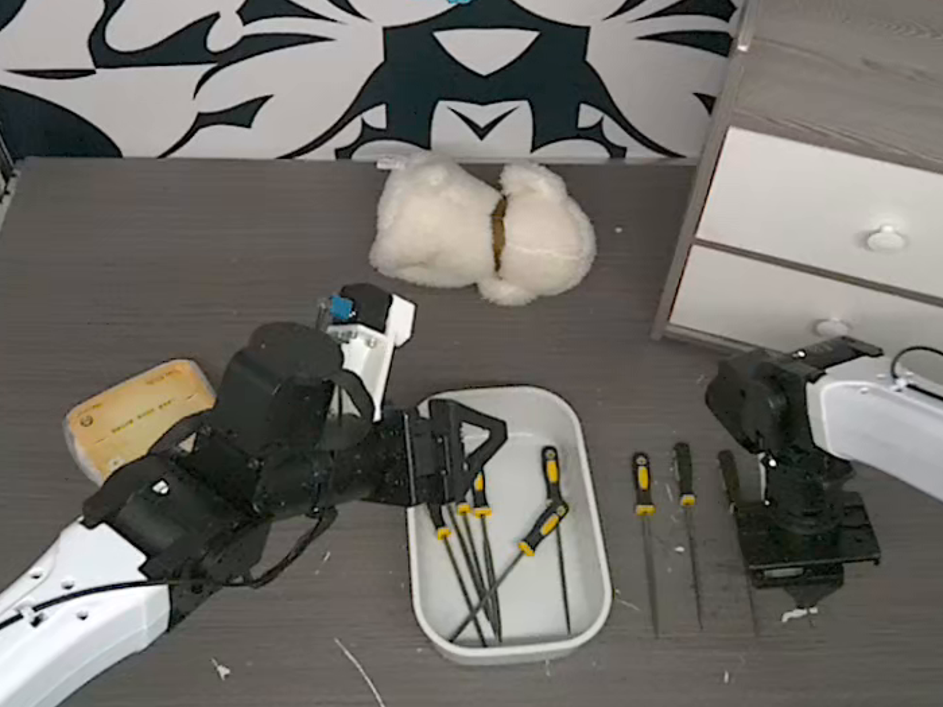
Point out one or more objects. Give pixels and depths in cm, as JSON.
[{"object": "white plush toy", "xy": [520, 239], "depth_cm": 105.0}]
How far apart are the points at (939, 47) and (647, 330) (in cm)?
37.9
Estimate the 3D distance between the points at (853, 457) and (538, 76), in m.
0.635
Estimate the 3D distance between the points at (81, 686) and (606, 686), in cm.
47.9
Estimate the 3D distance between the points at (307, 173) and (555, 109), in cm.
31.1
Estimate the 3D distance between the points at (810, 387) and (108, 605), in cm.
45.0
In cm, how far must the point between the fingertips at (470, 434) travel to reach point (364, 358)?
11.5
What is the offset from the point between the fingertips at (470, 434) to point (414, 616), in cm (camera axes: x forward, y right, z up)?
6.6, -4.4, -15.7
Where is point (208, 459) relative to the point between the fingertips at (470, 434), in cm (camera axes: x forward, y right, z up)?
-16.4, -15.7, 1.2
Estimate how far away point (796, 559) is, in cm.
79.4
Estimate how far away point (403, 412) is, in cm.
65.7
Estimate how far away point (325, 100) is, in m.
1.193
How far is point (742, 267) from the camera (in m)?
0.929
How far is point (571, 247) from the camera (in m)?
1.046
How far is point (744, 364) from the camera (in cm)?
80.4
